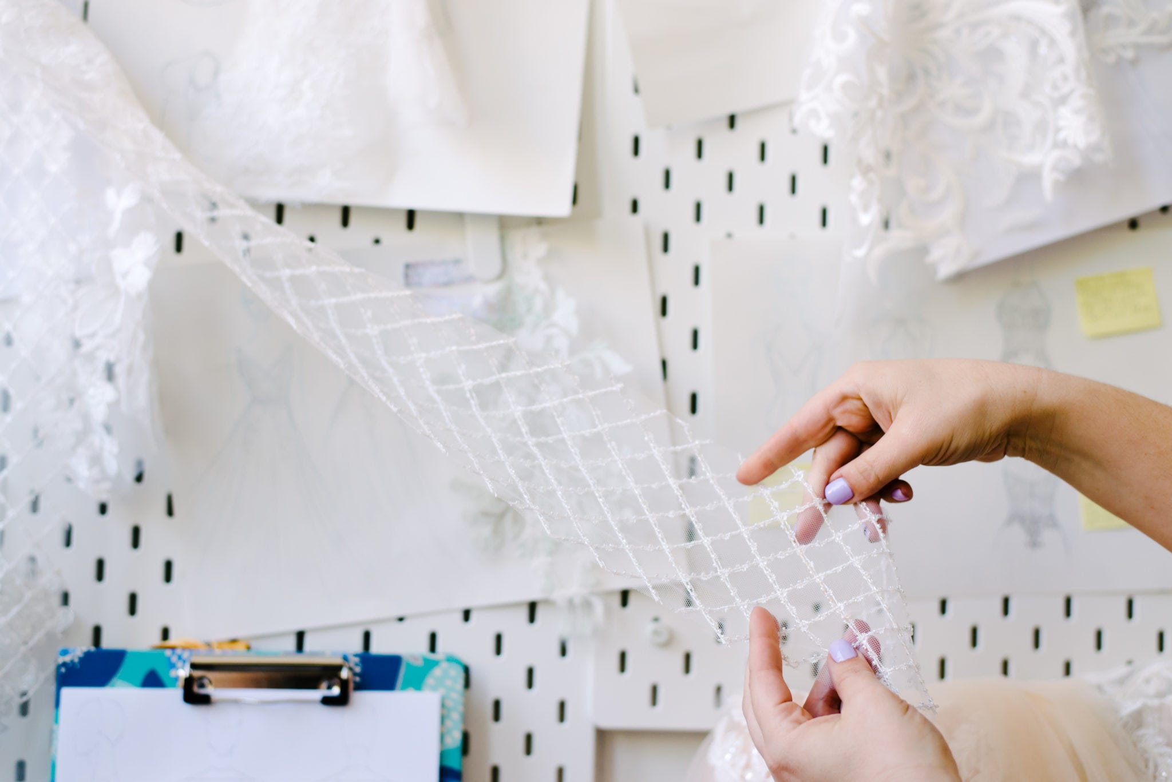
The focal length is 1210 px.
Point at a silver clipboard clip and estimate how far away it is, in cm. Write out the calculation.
Pixel: (266, 678)
Edge pixels: (179, 678), (353, 679)
Size in pixels = √((353 - 179)² + (679 - 678)²) = 174 px
Actual size ≈ 10.0 cm
Depth = focal length · actual size / size in pixels = 1210 · 10.0 / 174 = 69.5 cm
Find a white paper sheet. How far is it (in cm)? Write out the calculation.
Pixel: (353, 460)
Edge pixels: (177, 512), (655, 372)
Size in pixels = √((655 - 177)² + (512 - 372)²) = 498 px
Actual size ≈ 30.3 cm
Depth = focal length · actual size / size in pixels = 1210 · 30.3 / 498 = 73.6 cm
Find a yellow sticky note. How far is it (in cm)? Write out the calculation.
Pixel: (1117, 302)
Edge pixels: (1079, 306), (1158, 299)
Size in pixels = √((1158 - 1079)² + (306 - 299)²) = 79 px
Actual size ≈ 5.0 cm
Depth = focal length · actual size / size in pixels = 1210 · 5.0 / 79 = 76.6 cm
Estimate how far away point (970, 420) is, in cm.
59.8
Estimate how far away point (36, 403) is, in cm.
70.1
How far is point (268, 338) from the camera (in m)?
0.74
